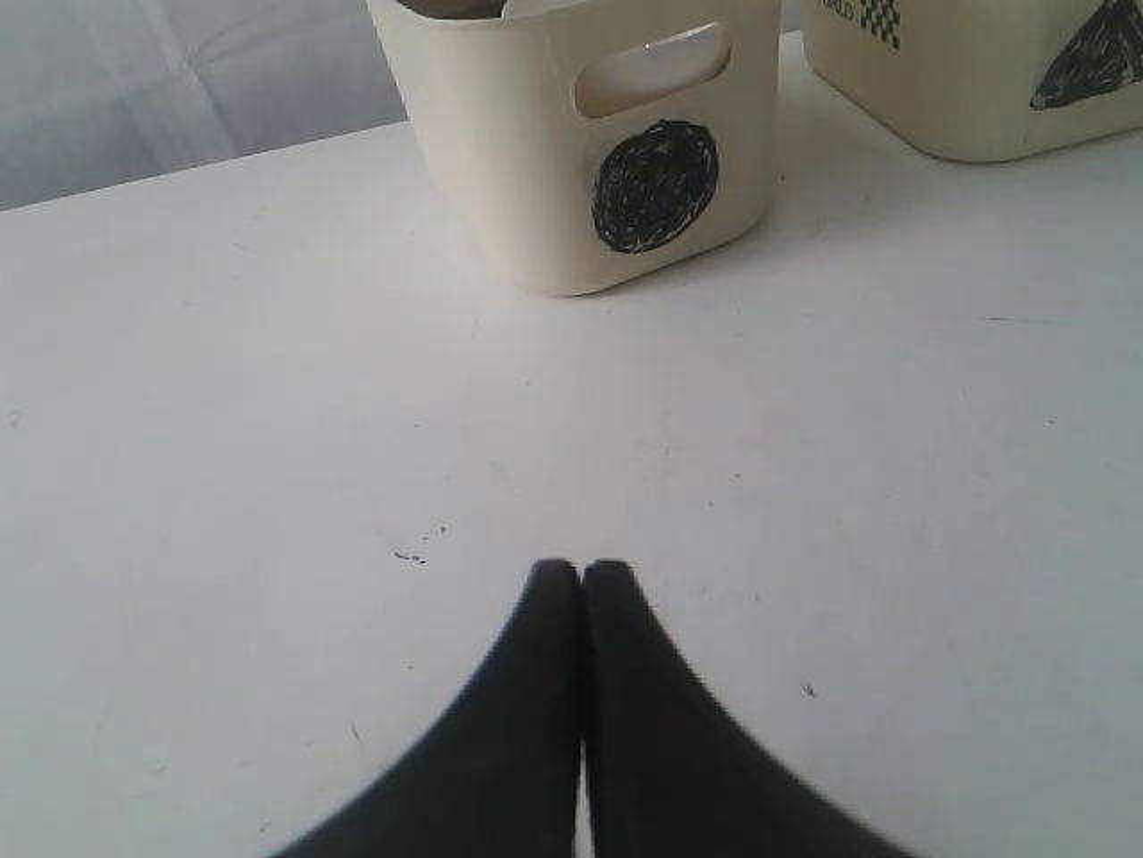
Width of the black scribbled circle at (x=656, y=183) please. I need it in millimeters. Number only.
68
